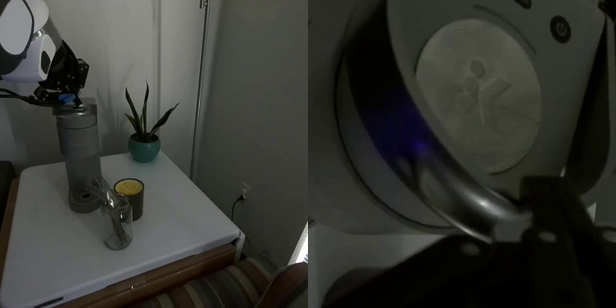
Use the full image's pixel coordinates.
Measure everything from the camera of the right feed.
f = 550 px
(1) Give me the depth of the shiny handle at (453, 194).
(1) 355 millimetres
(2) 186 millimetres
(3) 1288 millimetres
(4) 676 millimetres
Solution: (2) 186 millimetres
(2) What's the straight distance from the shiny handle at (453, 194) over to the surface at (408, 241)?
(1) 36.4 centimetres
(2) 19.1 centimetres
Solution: (1) 36.4 centimetres
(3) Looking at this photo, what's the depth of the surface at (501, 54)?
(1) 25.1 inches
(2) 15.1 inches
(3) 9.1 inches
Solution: (3) 9.1 inches
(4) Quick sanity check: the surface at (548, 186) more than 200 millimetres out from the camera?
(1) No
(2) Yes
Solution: (1) No
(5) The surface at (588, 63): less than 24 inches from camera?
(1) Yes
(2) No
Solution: (1) Yes
